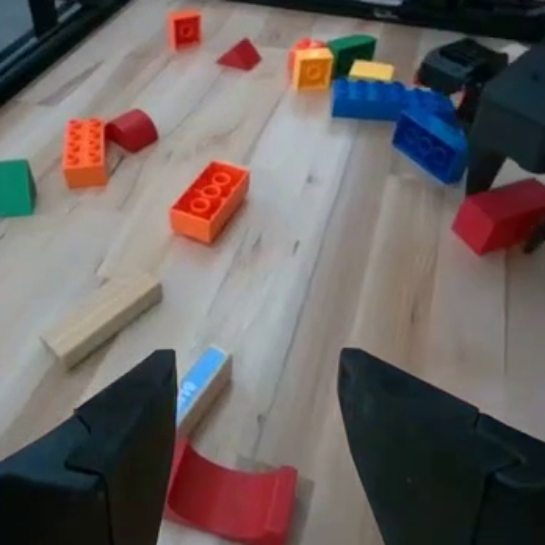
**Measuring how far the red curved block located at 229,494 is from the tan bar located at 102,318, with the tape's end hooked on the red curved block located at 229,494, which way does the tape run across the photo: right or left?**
left

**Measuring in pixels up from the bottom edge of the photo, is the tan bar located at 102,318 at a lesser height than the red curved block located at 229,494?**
no

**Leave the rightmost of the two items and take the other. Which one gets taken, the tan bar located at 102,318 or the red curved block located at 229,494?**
the tan bar

